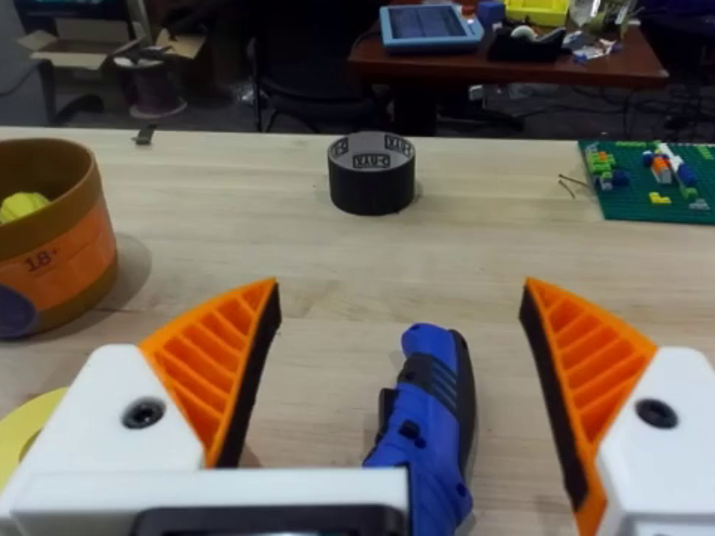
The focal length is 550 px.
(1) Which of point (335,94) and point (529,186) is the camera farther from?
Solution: Point (335,94).
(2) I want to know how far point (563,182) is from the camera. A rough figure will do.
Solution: 556 millimeters.
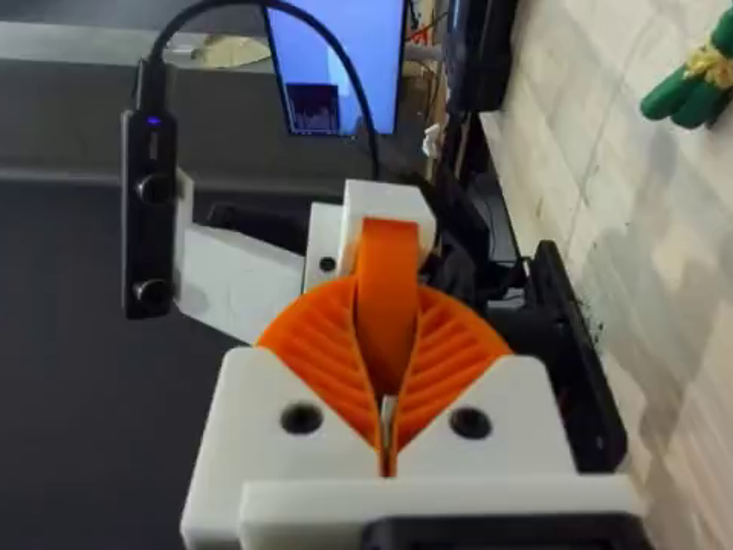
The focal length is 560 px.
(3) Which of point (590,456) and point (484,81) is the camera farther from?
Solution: Point (484,81).
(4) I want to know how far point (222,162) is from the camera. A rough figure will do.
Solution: 3536 millimeters.
